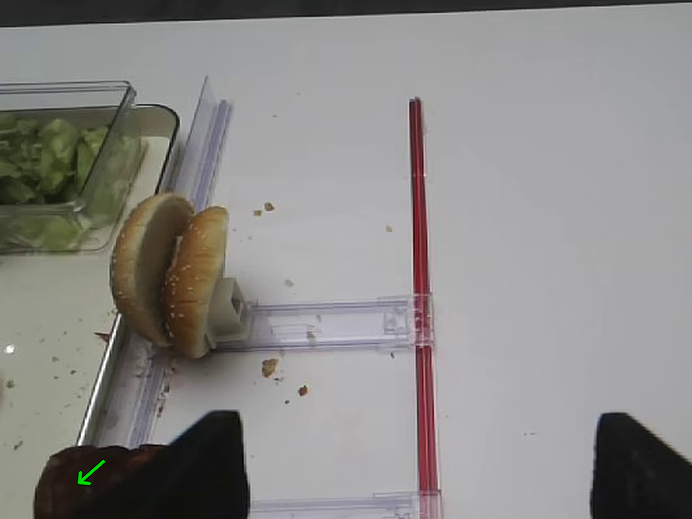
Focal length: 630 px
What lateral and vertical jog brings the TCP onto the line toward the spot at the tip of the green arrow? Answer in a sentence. Go 15.4 cm left and 11.6 cm down.
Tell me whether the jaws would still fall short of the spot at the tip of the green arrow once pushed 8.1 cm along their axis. yes
